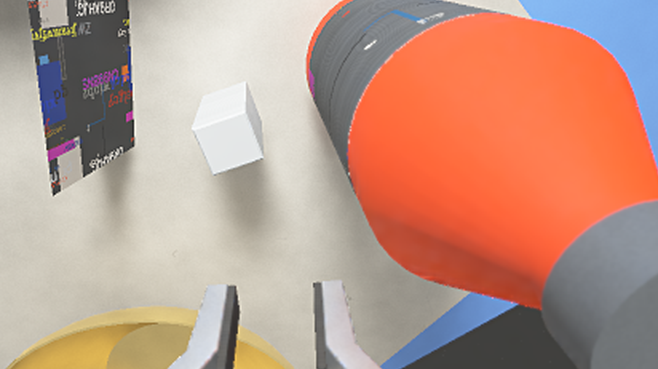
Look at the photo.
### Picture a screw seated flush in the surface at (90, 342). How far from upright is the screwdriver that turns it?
around 39 degrees

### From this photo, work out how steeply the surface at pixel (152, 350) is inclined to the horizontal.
around 0 degrees

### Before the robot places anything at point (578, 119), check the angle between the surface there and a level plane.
around 61 degrees

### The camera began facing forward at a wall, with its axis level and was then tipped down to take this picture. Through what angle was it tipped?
around 64 degrees

